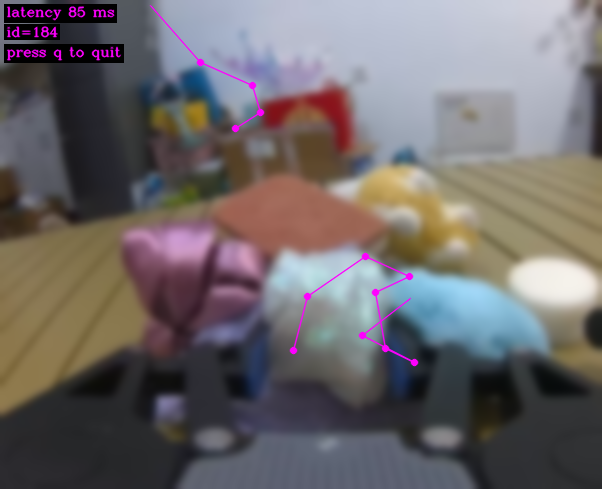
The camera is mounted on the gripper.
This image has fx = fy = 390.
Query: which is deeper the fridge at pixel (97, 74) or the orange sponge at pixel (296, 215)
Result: fridge
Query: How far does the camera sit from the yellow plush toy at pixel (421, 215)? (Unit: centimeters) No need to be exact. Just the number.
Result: 24
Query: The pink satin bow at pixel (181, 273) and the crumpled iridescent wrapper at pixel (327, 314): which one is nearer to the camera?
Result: crumpled iridescent wrapper
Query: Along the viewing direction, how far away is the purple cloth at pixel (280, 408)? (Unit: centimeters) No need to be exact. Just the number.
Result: 14
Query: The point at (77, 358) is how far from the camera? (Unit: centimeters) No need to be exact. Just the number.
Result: 24
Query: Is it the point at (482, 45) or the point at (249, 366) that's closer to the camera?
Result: point at (249, 366)
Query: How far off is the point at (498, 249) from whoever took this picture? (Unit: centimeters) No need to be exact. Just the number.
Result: 31
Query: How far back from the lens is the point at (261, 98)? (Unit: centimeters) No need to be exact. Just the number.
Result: 188
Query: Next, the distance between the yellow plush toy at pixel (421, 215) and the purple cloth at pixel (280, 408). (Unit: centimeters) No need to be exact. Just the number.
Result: 16
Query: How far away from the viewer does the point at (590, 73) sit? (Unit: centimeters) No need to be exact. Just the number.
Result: 148
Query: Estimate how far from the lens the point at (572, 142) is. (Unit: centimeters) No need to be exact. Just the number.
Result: 170
